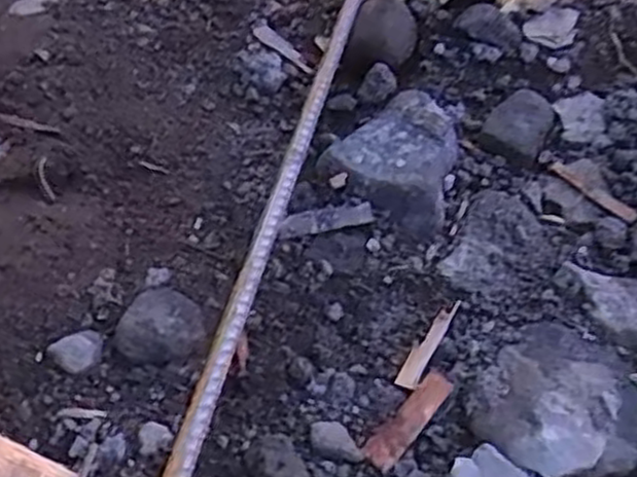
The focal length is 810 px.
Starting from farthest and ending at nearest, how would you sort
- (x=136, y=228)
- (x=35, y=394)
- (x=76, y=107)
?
(x=76, y=107) > (x=136, y=228) > (x=35, y=394)

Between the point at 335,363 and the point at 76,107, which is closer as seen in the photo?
the point at 335,363

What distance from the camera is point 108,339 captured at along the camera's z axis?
1.381 ft

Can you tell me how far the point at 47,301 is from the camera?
0.43 metres

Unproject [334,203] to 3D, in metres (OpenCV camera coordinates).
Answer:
(0.009, -0.020, 0.459)

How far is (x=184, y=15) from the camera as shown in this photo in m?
0.56

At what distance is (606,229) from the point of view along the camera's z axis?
0.44 m

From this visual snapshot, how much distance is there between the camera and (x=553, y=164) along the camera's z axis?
0.47m

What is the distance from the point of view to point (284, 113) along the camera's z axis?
50.4cm

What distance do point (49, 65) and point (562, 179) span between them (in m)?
0.34

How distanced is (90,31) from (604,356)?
1.326ft

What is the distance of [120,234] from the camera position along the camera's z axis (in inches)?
17.95

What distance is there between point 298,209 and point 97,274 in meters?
0.12

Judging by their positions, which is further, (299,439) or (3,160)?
(3,160)

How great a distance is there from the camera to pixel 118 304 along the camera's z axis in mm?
428

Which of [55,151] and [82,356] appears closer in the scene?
[82,356]

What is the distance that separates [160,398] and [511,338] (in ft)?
0.59

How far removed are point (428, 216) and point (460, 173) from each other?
3.6 centimetres

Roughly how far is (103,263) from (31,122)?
0.413ft

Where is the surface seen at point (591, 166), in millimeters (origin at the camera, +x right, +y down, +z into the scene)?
(157, -42, 464)

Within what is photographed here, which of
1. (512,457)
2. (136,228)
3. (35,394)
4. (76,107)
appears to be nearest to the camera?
(512,457)

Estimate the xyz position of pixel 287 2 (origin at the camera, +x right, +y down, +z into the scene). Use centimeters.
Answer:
(-2.1, -16.2, 55.4)

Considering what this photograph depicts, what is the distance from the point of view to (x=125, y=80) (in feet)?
1.73
